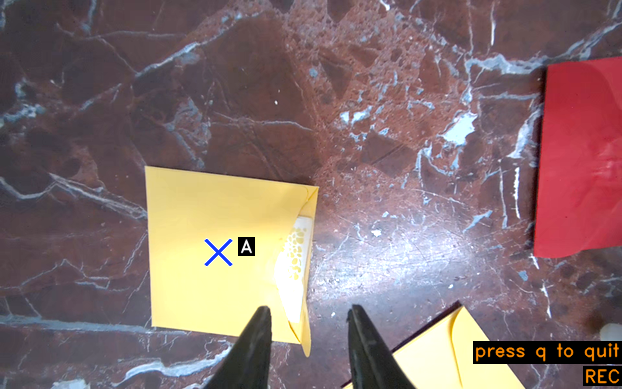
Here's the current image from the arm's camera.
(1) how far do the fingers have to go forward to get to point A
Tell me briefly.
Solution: That'd be 0.054 metres.
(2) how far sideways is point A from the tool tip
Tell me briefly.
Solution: It's 0.062 metres to the left.
